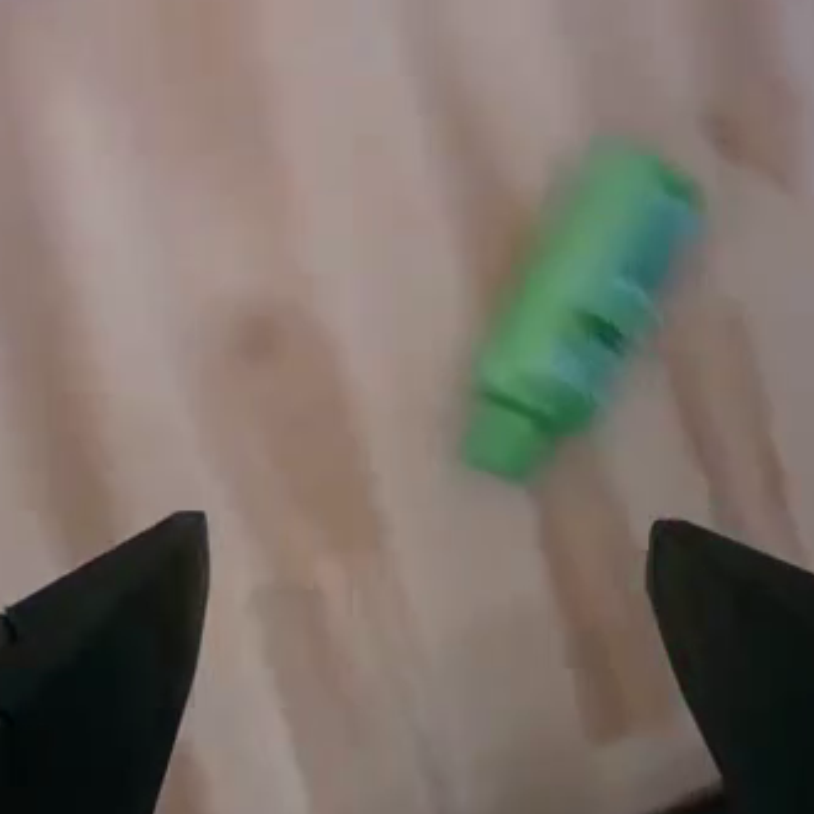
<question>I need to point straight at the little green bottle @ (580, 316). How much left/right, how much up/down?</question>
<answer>4.8 centimetres right and 0.6 centimetres up</answer>
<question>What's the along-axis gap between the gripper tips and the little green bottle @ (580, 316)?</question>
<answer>11.1 centimetres</answer>
